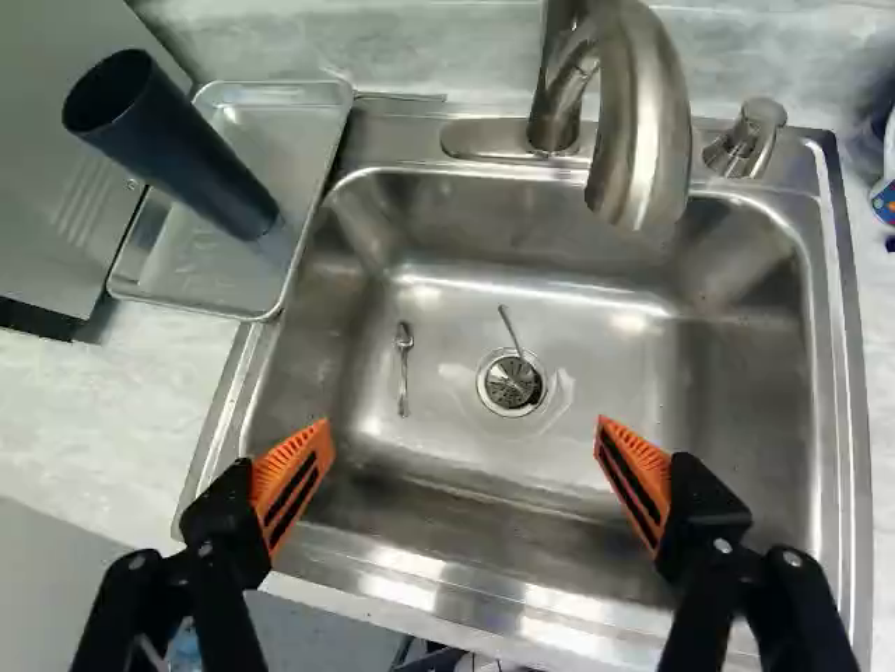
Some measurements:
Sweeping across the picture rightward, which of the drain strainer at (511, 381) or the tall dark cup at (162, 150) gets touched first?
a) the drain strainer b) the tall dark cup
b)

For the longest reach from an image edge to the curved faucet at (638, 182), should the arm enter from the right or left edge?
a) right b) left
b)

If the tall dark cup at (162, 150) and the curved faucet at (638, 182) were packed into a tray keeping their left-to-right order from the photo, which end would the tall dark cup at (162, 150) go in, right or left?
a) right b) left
b)

